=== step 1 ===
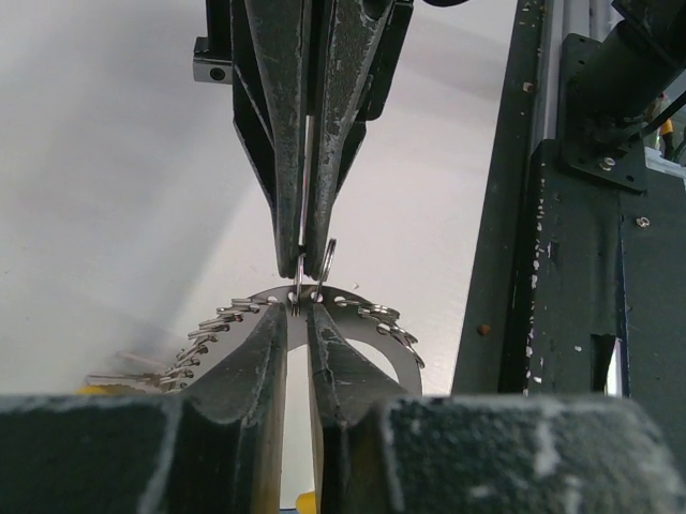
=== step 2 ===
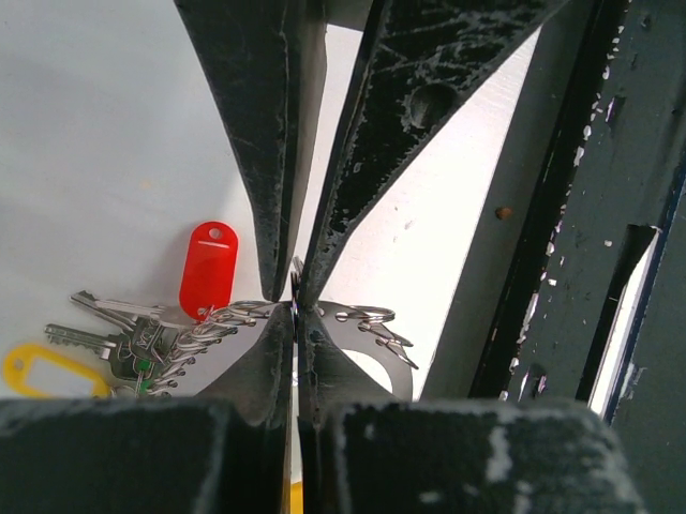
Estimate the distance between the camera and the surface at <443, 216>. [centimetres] 24.2
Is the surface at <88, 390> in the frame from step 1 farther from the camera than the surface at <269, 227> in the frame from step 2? Yes
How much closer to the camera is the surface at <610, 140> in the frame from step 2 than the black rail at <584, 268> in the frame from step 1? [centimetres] 7.3
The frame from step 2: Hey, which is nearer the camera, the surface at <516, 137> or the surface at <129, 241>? surface at <129, 241>
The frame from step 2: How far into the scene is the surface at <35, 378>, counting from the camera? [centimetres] 19.7
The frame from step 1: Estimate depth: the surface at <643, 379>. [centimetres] 29.2
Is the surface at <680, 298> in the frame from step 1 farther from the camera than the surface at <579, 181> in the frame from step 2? Yes
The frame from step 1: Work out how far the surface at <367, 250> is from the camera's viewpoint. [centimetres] 30.6
